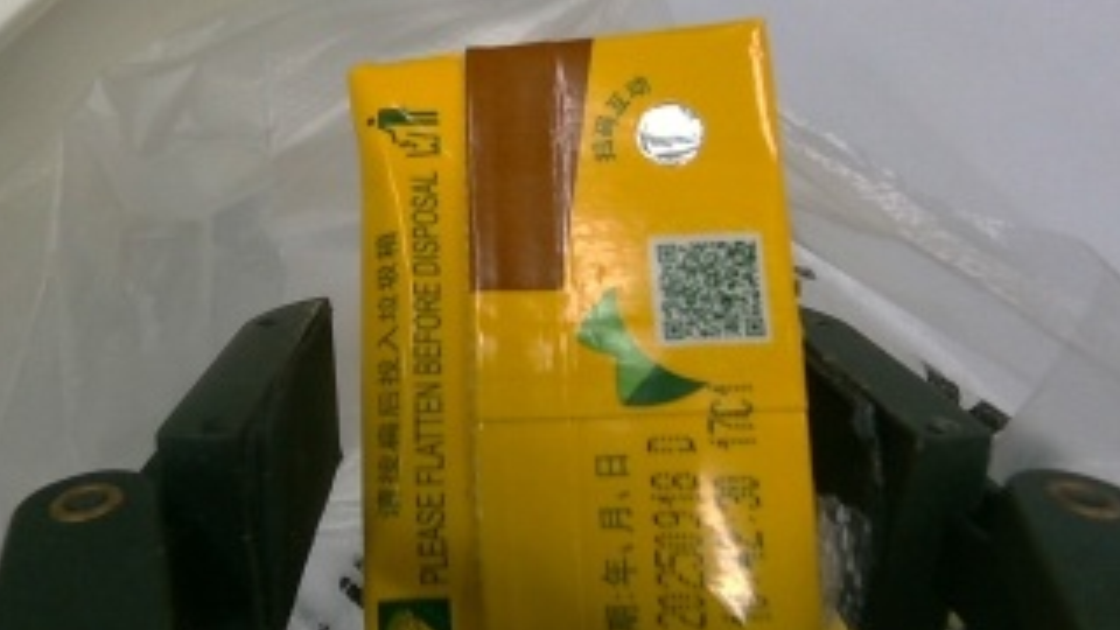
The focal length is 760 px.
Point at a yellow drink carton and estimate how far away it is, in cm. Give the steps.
Position in the image: (596, 386)
Edge pixels: (361, 393), (802, 382)
Apparent size = sqrt((802 - 361)^2 + (393 - 382)^2) = 441 px
Physical size: about 3.8 cm
Depth = focal length * physical size / apparent size = 760 * 3.8 / 441 = 6.5 cm
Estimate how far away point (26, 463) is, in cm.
14.9
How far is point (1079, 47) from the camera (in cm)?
17.8
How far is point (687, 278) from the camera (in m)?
0.066
